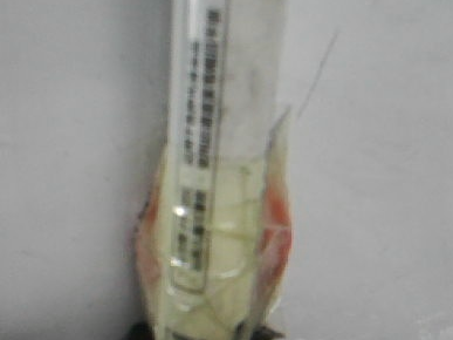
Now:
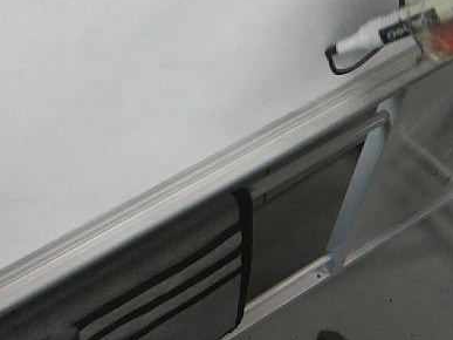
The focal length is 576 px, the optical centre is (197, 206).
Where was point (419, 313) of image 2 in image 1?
out of view
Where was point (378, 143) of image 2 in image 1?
out of view
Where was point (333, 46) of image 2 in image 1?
out of view
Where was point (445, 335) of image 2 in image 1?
out of view
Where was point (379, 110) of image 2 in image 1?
out of view
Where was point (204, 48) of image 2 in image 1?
out of view
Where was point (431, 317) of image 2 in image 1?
out of view
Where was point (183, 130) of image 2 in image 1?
out of view
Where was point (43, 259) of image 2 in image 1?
out of view
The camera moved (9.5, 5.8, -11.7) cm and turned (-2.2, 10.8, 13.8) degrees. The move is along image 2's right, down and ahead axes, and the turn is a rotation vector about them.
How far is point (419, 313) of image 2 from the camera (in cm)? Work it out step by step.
In image 1: out of view, so can't triangulate
Depth by eye ≈ 112.2 cm
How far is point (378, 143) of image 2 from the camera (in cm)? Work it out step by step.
In image 1: out of view, so can't triangulate
Depth by eye ≈ 48.8 cm
